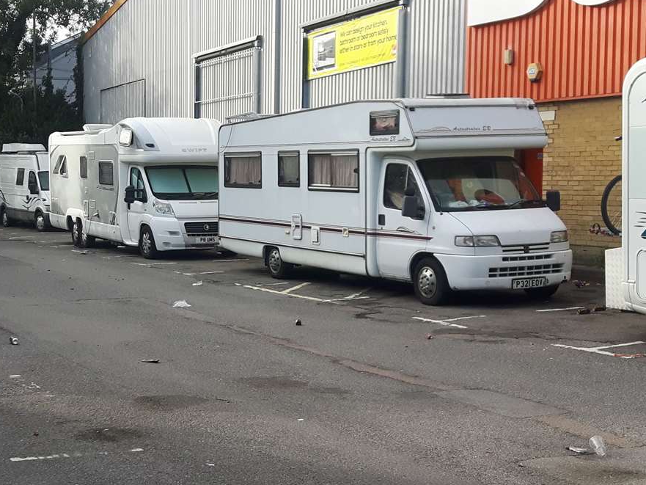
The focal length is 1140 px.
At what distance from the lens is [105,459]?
280 inches

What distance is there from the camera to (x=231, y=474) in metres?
6.86

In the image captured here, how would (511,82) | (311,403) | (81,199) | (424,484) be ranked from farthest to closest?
(81,199), (511,82), (311,403), (424,484)

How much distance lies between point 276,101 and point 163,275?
422 inches

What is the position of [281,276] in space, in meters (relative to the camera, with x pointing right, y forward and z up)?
(-0.70, 19.27, -0.58)

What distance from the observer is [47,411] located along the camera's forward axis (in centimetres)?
848

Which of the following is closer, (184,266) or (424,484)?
(424,484)

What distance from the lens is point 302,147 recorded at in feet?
59.6

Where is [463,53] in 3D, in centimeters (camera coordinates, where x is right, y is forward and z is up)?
(269, 2264, 366)

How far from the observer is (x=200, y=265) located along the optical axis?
2207 centimetres

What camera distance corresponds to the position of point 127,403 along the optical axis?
8.79m

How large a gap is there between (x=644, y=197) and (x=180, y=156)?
42.7 feet

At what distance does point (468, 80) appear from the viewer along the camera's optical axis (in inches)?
888

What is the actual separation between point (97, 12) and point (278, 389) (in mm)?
40022

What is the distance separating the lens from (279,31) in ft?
96.2

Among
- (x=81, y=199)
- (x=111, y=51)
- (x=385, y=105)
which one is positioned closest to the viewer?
(x=385, y=105)

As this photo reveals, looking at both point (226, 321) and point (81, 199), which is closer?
point (226, 321)

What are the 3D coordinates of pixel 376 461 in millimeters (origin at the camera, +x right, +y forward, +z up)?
(330, 7295, -1376)

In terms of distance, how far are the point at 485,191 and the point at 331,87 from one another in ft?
39.2

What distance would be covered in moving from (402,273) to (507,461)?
28.6 feet

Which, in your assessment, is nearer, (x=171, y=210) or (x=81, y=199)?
(x=171, y=210)

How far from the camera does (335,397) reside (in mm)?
9335

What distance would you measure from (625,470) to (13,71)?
42.1 meters
